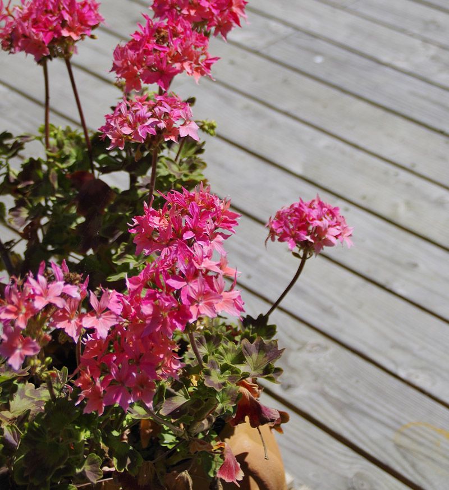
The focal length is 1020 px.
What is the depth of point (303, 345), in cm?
159.5
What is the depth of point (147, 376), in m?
0.95
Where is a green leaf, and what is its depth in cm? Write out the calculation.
Location: (260, 355)
Endpoints: (248, 366), (275, 340)
Apparent size = sqrt((275 - 248)^2 + (366 - 340)^2) = 37 px
Real size: about 3.9 cm
Distance from the camera = focal length * real size / apparent size = 1020 * 3.9 / 37 = 107.5 cm
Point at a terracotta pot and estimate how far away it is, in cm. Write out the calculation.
Location: (247, 460)
Endpoints: (97, 489), (279, 455)
Apparent size = sqrt((279 - 97)^2 + (489 - 455)^2) = 185 px
Real size: about 22.4 cm
Distance from the camera = focal length * real size / apparent size = 1020 * 22.4 / 185 = 123.5 cm
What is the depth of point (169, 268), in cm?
97.8
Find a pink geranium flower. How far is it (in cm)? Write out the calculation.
Location: (162, 54)
Endpoints: (113, 65), (208, 42)
Apparent size = sqrt((208 - 113)^2 + (65 - 42)^2) = 98 px
Real size: about 11.2 cm
Distance from the camera = focal length * real size / apparent size = 1020 * 11.2 / 98 = 116.6 cm
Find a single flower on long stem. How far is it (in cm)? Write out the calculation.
Location: (307, 232)
Endpoints: (265, 315), (329, 205)
Apparent size = sqrt((329 - 265)^2 + (315 - 205)^2) = 127 px
Real size: about 14.6 cm
Distance from the camera = focal length * real size / apparent size = 1020 * 14.6 / 127 = 117.3 cm
